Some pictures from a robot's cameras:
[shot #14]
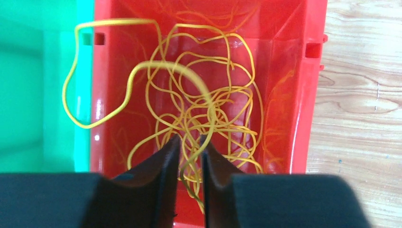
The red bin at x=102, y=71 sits 74mm from the gripper's fingertips.
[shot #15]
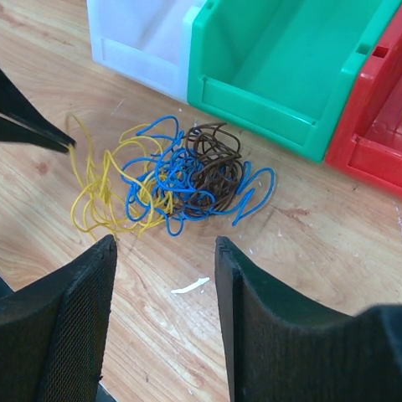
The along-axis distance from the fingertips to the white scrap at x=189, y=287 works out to 52mm.
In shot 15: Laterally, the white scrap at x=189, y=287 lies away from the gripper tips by 13mm to the right.
